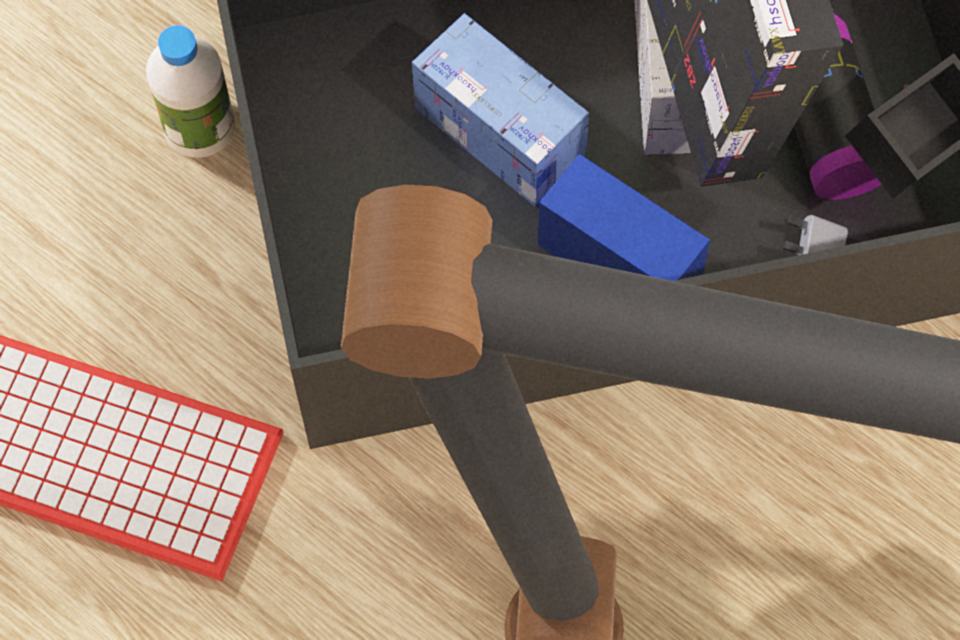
sensor-to-bottle @ column 190, row 93 distance ... 1.74 m.
sensor-to-box @ column 499, row 108 distance ... 1.75 m.
sensor-to-point at column 66, row 510 distance ... 1.69 m.
sensor-to-block @ column 616, row 227 distance ... 1.71 m.
